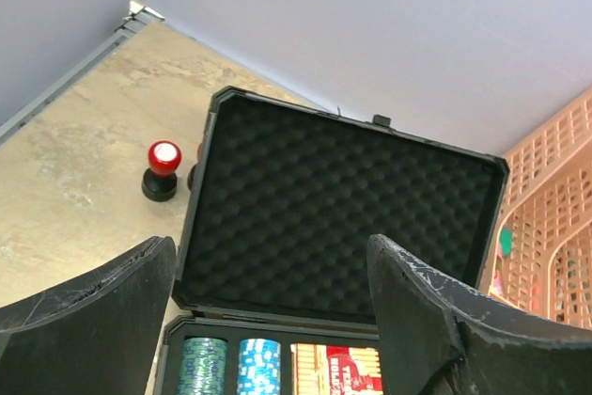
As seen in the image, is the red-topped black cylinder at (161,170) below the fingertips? No.
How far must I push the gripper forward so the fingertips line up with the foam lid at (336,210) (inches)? Approx. 7.0in.
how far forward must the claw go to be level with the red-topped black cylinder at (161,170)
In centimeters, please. Approx. 21.8cm.
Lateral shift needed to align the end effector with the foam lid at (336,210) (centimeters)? Right: 5.6cm.
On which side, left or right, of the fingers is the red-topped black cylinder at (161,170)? Left.
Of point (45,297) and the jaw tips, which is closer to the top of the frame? The jaw tips.
